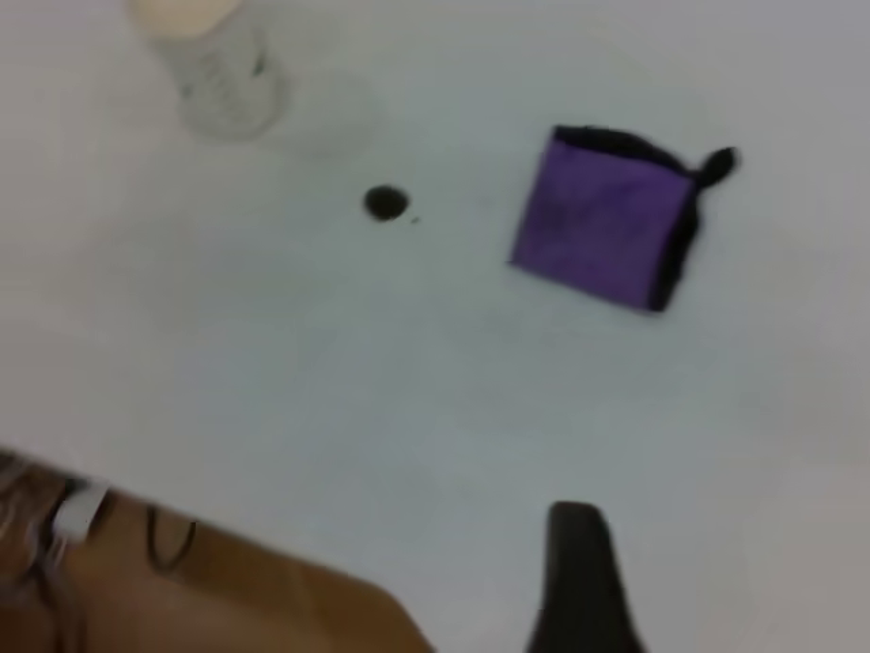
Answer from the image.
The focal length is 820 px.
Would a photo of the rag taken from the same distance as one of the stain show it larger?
Yes.

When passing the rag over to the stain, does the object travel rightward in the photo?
No.

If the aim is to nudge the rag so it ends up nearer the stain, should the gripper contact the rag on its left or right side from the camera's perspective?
Right.

